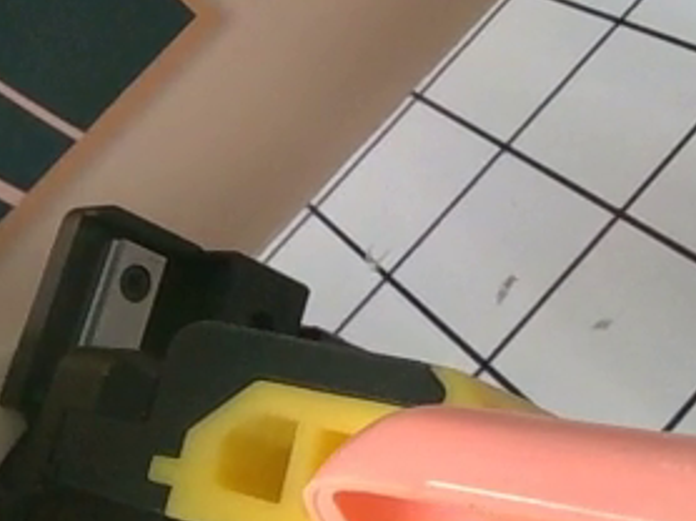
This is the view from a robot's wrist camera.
Depth ordering question: the point at column 384, row 251 in front of the point at column 221, row 91 relative to the camera?
=> Yep.
Depth of the point at column 664, row 51 from the viewer?
=> Roughly 52.5 centimeters.
depth from camera for the point at column 239, row 424
=> Roughly 12.8 centimeters.
From where the camera sits, does the point at column 36, row 407 lie nearer than the point at column 594, row 159?
=> Yep.
The point at column 106, row 314 is how far from the camera?
=> Roughly 15.6 centimeters.
